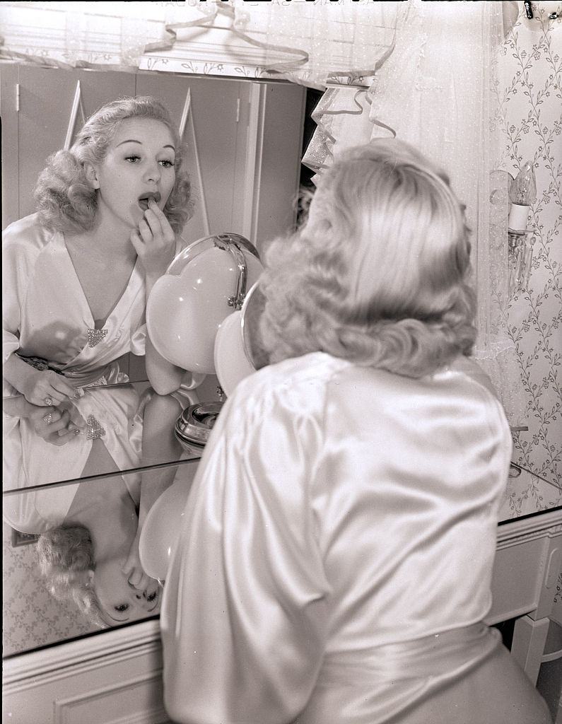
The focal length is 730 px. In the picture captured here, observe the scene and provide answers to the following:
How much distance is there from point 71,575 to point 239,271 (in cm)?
61

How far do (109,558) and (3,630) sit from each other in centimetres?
21

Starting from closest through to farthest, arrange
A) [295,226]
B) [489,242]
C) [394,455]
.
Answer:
1. [394,455]
2. [295,226]
3. [489,242]

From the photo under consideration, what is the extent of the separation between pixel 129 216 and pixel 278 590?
0.84 meters

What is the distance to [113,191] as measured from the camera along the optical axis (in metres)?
1.42

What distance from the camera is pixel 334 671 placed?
988mm

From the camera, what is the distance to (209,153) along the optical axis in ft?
4.82

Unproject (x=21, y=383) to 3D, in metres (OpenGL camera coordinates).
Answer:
(-0.51, -0.04, -1.43)

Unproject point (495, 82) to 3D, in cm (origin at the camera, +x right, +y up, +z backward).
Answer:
(40, 52, -135)

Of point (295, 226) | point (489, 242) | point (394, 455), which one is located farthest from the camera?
point (489, 242)

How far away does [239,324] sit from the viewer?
127 centimetres

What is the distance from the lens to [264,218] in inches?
59.8

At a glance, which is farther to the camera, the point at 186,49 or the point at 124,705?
the point at 186,49

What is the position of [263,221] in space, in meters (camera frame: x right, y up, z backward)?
(-0.04, 0.29, -1.52)

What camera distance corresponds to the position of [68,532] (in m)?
1.19

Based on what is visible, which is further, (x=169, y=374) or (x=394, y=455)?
(x=169, y=374)

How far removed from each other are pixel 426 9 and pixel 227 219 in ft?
1.77

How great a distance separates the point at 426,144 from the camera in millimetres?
1307

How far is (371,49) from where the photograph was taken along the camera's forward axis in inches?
53.4

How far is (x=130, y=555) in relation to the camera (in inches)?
46.4

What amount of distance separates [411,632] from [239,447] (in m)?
0.35

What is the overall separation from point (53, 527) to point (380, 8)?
1092 millimetres

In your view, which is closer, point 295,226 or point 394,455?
point 394,455
